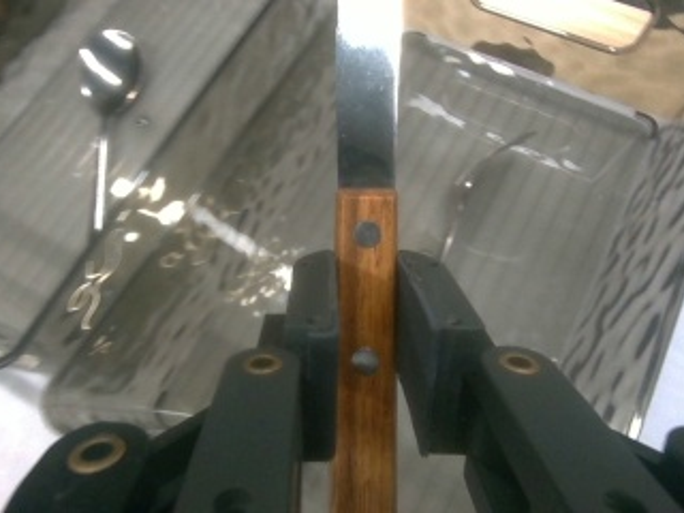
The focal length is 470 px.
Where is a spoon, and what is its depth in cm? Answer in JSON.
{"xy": [110, 54], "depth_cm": 25.6}
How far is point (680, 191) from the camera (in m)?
0.173
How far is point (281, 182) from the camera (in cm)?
22.0
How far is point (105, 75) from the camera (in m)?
0.255
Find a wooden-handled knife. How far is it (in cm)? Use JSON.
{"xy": [364, 492], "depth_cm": 8.5}
